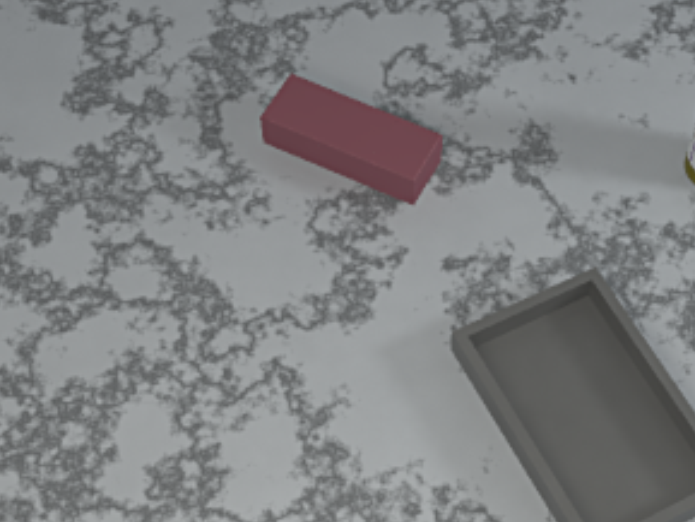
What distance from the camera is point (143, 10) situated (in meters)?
1.149

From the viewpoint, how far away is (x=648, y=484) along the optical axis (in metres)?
0.920

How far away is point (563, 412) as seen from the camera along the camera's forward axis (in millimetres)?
950

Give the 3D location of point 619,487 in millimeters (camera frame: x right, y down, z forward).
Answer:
(175, 146, 919)

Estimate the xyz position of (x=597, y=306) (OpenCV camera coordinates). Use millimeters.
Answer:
(172, 31, 990)

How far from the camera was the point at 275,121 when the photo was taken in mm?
1049

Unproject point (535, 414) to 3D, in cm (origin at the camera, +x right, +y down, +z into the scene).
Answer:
(12.4, 10.1, 94.9)

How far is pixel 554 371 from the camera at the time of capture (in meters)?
0.966

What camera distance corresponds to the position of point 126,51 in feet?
3.699

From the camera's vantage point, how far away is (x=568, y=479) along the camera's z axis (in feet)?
3.030

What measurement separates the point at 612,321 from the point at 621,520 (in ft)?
0.467

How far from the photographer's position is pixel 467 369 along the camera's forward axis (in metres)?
0.962

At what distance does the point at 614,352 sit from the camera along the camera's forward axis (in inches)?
38.29
